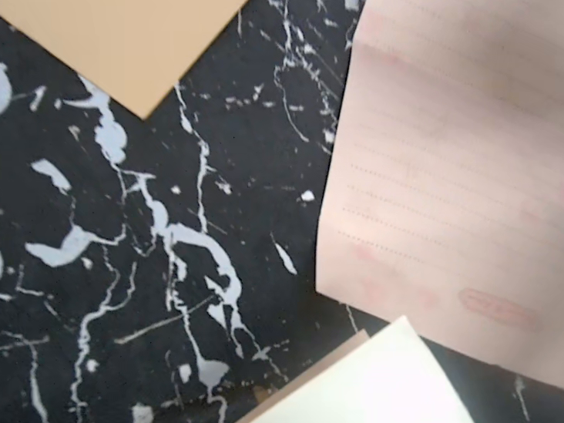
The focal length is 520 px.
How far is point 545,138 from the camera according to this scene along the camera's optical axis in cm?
20.5

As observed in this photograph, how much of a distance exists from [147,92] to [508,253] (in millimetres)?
131

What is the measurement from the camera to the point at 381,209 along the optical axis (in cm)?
17.2

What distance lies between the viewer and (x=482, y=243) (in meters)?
0.18

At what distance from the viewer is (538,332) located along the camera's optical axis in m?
0.17

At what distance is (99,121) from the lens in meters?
0.16

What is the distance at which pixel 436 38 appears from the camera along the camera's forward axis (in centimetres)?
20.0

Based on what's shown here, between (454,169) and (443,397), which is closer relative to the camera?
(443,397)

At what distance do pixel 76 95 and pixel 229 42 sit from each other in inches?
2.10

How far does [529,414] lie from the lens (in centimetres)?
15.6

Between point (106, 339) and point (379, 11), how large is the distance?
144 mm

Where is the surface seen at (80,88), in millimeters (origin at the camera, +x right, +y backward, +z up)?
(-59, -161, 33)

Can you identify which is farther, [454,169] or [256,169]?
[454,169]

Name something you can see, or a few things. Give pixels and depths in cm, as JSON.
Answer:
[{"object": "loose pink sheet", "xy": [503, 136], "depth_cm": 19.9}]

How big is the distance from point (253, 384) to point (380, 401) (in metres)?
0.04

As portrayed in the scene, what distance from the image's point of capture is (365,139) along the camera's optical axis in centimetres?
18.2

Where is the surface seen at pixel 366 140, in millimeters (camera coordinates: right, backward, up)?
(29, -182, 22)

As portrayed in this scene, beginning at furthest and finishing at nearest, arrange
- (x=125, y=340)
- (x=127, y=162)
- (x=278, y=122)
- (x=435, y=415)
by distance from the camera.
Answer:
1. (x=278, y=122)
2. (x=127, y=162)
3. (x=125, y=340)
4. (x=435, y=415)
